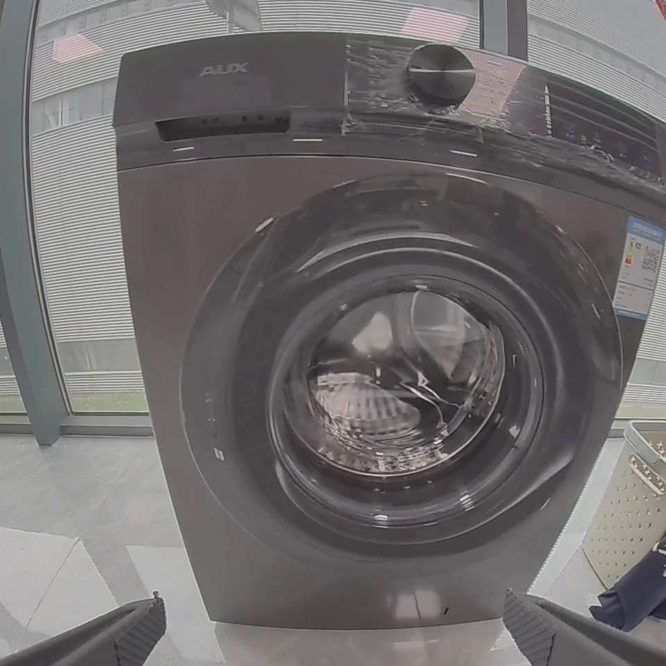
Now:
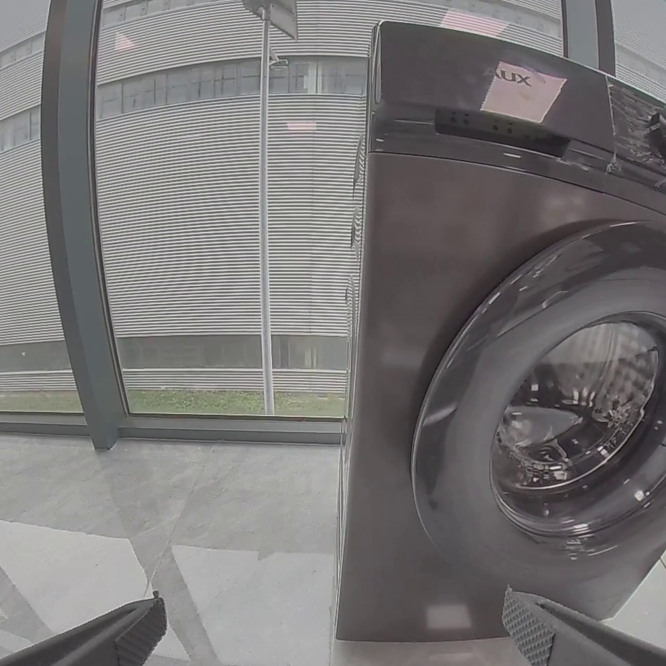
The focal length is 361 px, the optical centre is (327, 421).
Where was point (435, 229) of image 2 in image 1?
[175, 229]
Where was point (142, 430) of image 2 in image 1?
[84, 427]
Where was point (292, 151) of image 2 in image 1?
hidden
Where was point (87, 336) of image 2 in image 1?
[26, 340]
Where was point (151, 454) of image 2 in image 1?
[87, 449]
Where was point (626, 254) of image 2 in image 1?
[380, 216]
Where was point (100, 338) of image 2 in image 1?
[40, 342]
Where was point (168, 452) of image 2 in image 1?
[103, 447]
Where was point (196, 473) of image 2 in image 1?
[123, 467]
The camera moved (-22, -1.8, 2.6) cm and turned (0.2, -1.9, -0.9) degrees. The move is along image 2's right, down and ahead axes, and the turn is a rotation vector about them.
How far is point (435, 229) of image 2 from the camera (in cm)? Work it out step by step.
Match in image 1: (175, 229)
Lens distortion: too large to triangulate
Depth: about 27.6 cm
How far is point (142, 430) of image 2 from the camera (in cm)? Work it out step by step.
Match in image 1: (84, 427)
Lens distortion: too large to triangulate
Depth: about 118.1 cm
